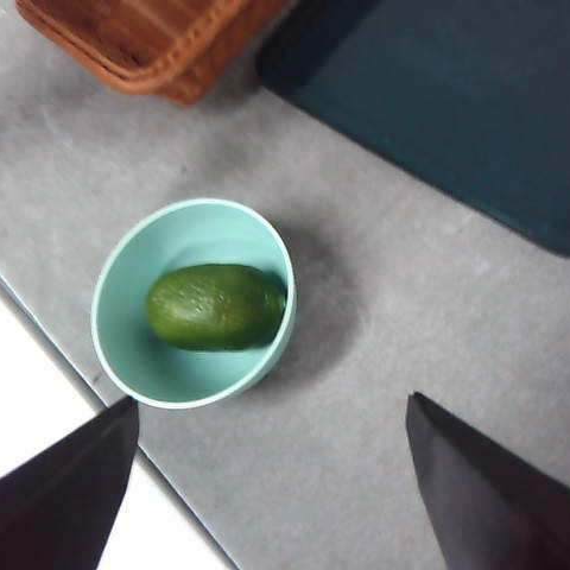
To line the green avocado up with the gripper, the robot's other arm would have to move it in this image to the right.
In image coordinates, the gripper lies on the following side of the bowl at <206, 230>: right.
